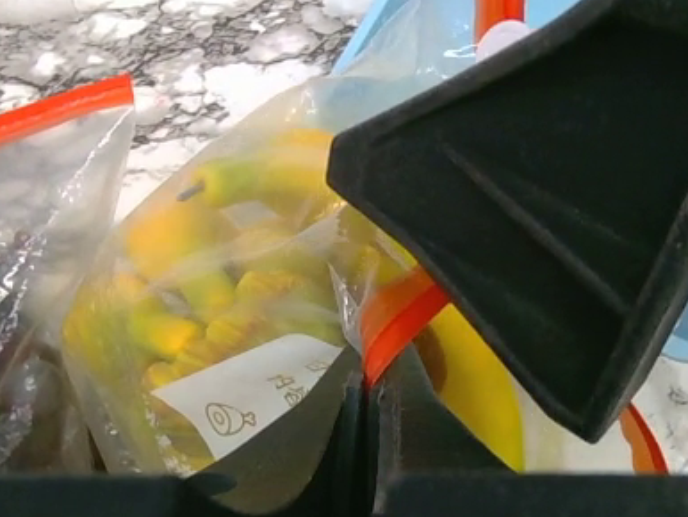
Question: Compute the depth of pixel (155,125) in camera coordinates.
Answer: 37.8 centimeters

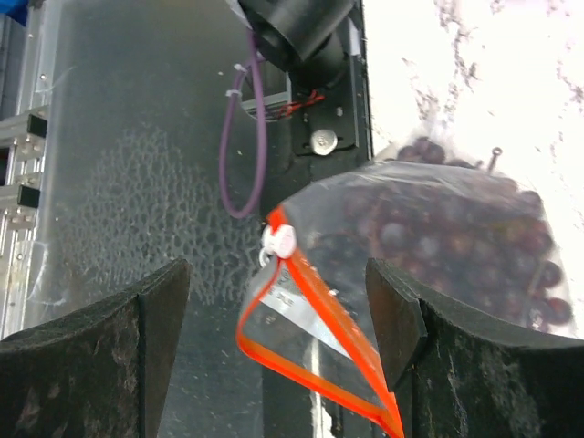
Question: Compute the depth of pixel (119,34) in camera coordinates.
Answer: 54.9 centimeters

